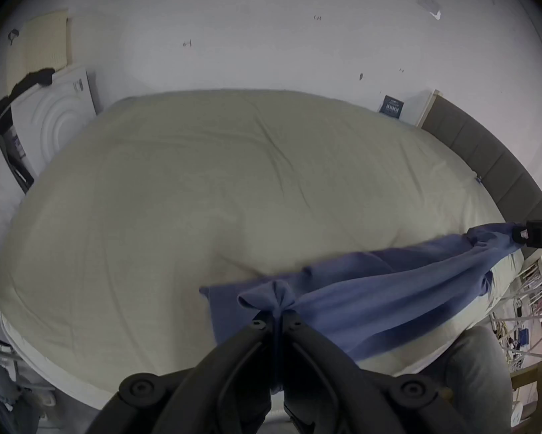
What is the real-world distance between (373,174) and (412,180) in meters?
0.163

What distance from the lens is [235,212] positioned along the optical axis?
11.40 inches

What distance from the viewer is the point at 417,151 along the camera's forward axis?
61.2 centimetres

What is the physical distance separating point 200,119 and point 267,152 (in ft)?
0.885

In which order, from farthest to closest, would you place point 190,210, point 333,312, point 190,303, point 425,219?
point 425,219 > point 190,210 > point 190,303 > point 333,312

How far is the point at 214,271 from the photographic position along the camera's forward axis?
0.745 ft

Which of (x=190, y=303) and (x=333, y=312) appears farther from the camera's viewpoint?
(x=190, y=303)

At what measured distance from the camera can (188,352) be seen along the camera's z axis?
0.161 m

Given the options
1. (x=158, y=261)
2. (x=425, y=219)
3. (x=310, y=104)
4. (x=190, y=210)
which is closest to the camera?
(x=158, y=261)

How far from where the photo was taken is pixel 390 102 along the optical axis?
967mm

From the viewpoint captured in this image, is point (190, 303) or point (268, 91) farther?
point (268, 91)

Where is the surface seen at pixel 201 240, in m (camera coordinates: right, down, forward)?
(-0.097, 0.031, 0.252)

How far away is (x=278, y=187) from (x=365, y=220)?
16.8cm

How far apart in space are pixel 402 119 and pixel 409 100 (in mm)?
162

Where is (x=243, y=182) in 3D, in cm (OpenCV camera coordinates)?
(-4.9, -6.3, 33.5)

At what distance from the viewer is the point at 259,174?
35.4cm

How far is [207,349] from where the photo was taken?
167mm

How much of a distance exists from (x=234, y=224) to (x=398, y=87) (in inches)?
54.57

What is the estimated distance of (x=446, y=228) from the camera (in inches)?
13.37

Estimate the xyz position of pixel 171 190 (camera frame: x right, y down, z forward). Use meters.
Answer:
(-0.175, -0.049, 0.304)

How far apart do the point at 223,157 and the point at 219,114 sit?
0.881ft

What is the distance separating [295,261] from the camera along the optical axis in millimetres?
248

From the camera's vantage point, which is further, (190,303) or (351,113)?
(351,113)
